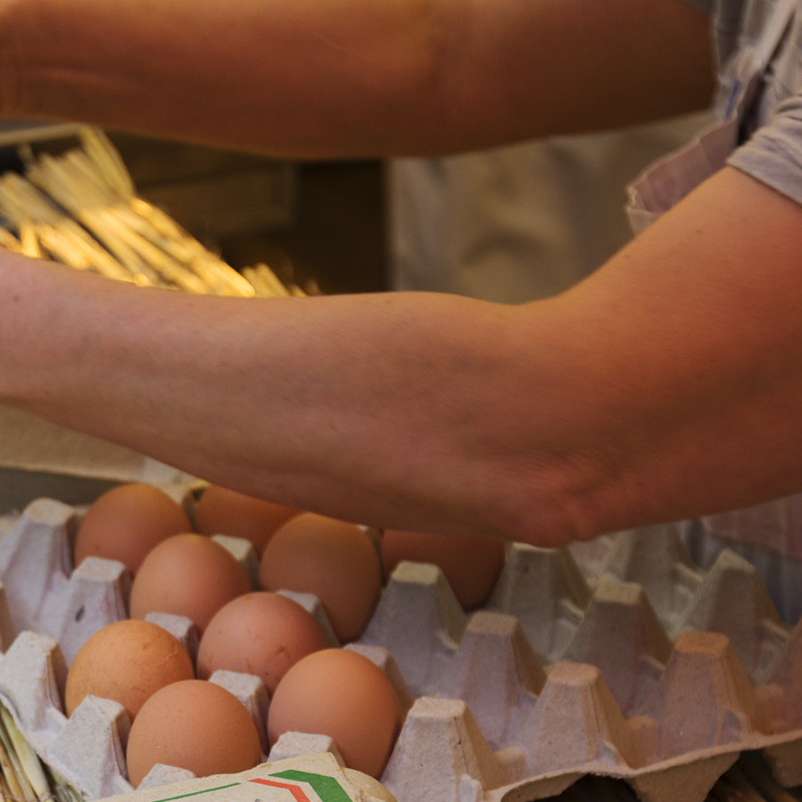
(1) Estimate the camera's range to the open egg carton @ column 450, row 667. A rough figure will do. Tell me briefly.
Solution: The open egg carton @ column 450, row 667 sits 0.81 m from the camera.
(2) Give me the range from the camera to the brown egg @ column 339, row 707. A rough figure will do. Tell me briefly.
Solution: In this image, the depth of the brown egg @ column 339, row 707 is roughly 0.75 m.
